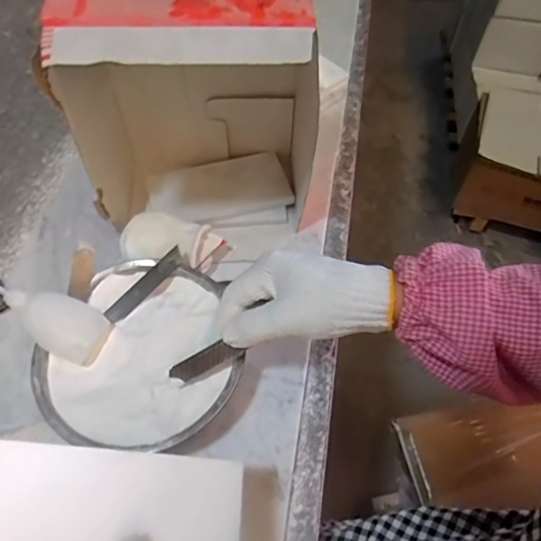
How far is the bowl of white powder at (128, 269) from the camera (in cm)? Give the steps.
Edge pixels: (32, 353), (244, 353)
Actual span ≈ 18.0 cm
Span in the image = 244 - 32 = 212 px
Focal length ≈ 490 px
Distance from the camera = focal length × actual span / span in the image = 490 × 18.0 / 212 = 41.6 cm
